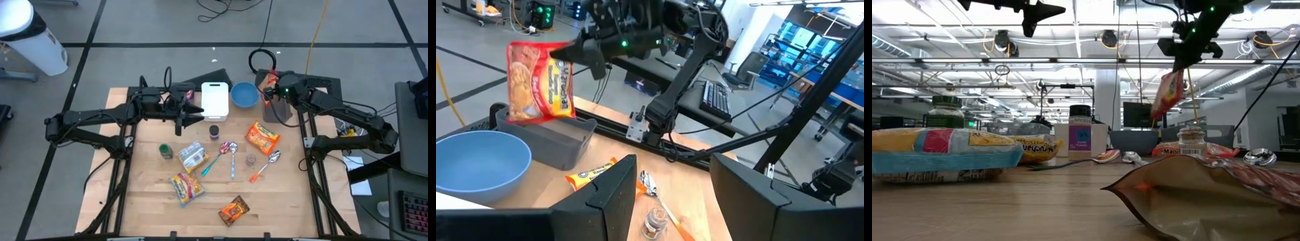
Is the grey bin at (554, 140) at a distance of less than 20 cm from the tips of the gripper fingers? (yes/no)

no

Is the red-and-yellow food packet at (536, 80) at a distance of less than 20 cm from the tips of the gripper fingers? (yes/no)

no

